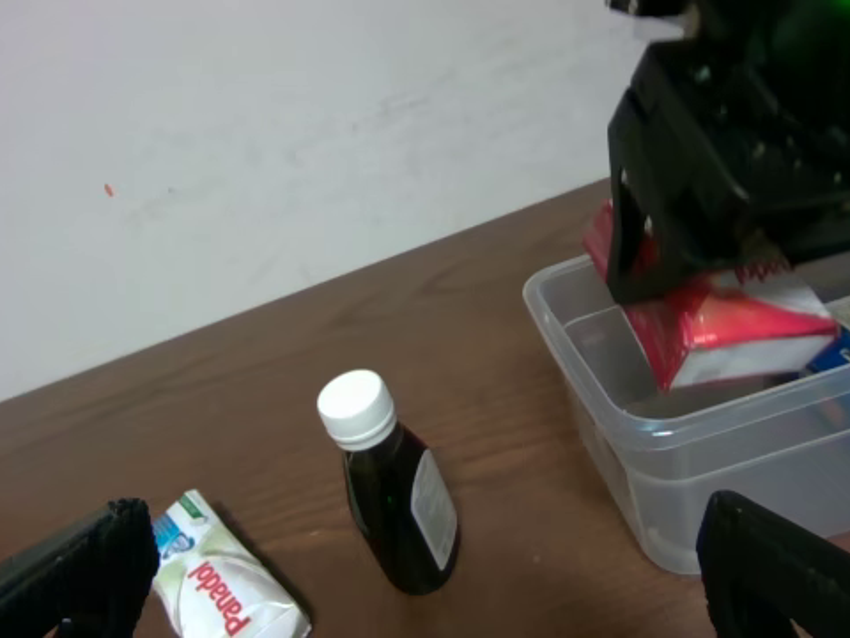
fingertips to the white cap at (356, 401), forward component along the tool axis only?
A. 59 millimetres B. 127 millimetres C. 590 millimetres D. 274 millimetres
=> B
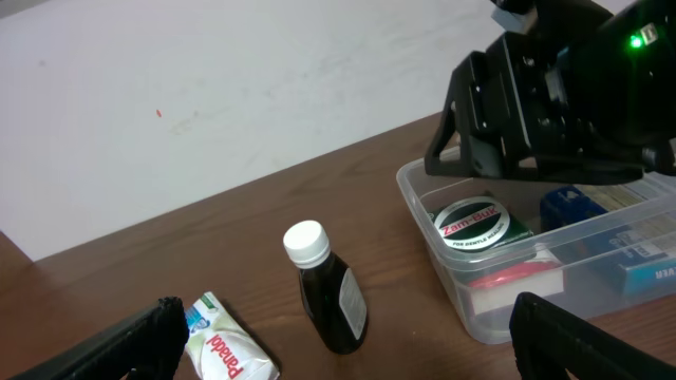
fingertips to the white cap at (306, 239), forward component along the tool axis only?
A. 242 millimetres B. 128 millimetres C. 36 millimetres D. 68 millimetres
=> B
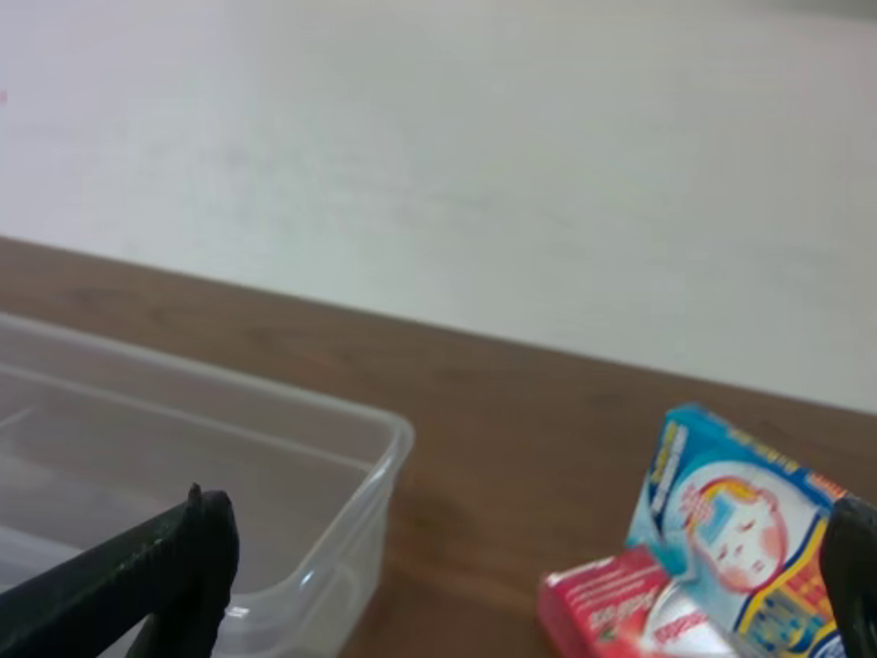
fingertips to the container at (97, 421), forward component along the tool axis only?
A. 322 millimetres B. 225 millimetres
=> B
